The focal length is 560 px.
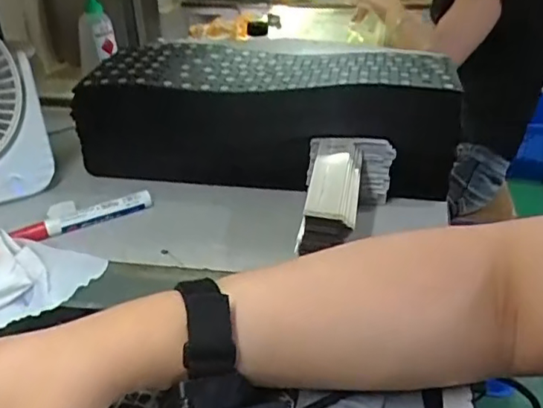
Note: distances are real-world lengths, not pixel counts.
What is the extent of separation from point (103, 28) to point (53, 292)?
60.3 cm

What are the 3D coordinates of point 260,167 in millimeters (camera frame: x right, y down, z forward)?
(-12, -39, 609)

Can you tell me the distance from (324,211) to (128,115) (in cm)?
26.4

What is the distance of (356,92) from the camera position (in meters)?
0.524

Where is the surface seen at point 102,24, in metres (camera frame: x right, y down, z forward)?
(-0.275, -0.292, 0.915)

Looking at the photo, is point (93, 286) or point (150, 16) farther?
point (150, 16)

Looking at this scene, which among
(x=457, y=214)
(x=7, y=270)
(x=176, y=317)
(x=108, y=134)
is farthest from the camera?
(x=457, y=214)

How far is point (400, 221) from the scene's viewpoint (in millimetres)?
546

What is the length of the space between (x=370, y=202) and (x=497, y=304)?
234mm

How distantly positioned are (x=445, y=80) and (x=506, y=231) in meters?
0.249

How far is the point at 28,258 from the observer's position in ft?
1.514

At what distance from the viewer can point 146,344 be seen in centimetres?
28.3

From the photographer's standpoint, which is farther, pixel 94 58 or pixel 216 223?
pixel 94 58

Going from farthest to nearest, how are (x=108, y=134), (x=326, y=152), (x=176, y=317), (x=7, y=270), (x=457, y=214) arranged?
(x=457, y=214) → (x=108, y=134) → (x=326, y=152) → (x=7, y=270) → (x=176, y=317)

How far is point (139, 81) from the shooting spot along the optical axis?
1.835ft

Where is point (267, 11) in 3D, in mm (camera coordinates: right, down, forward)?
(-10, -473, 1382)

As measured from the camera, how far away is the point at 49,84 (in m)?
0.987

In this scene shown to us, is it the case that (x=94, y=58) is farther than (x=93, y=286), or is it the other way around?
(x=94, y=58)

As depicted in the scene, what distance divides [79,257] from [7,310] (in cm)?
7.2

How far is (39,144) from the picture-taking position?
56.6 cm

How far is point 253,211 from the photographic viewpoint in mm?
548

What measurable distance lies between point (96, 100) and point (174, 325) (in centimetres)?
35.5

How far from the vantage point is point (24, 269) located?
0.450 meters
